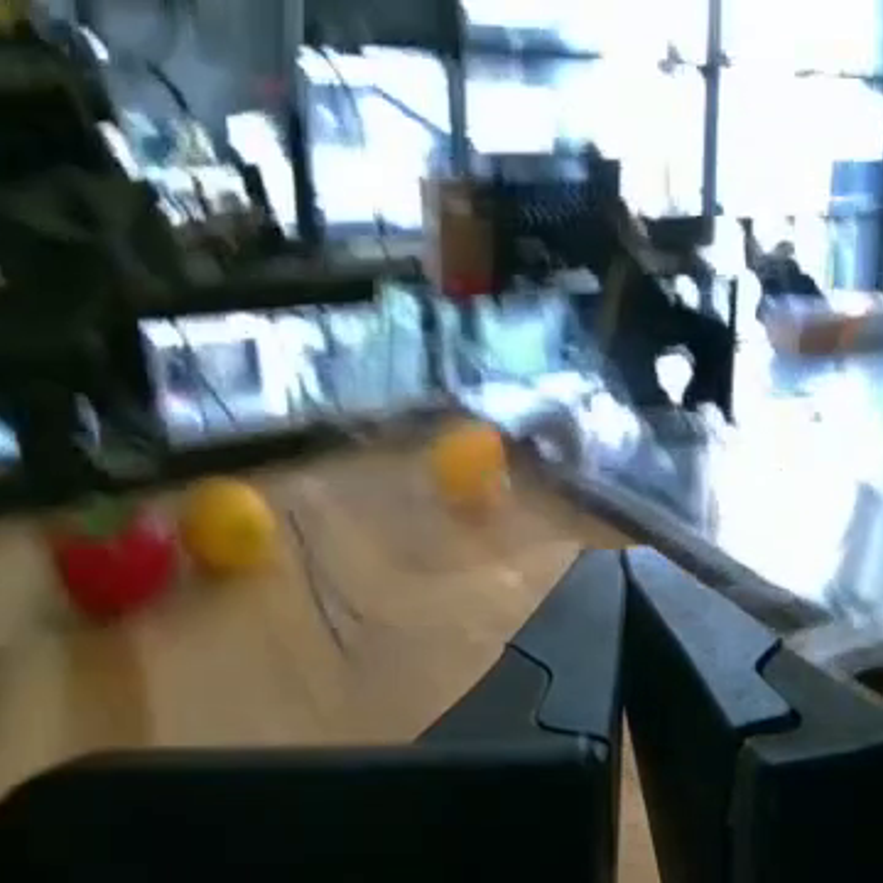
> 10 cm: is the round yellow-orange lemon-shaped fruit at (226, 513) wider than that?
nope
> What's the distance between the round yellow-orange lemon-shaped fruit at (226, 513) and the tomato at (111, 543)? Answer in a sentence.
The segment joining the round yellow-orange lemon-shaped fruit at (226, 513) and the tomato at (111, 543) has a length of 7.4 cm.
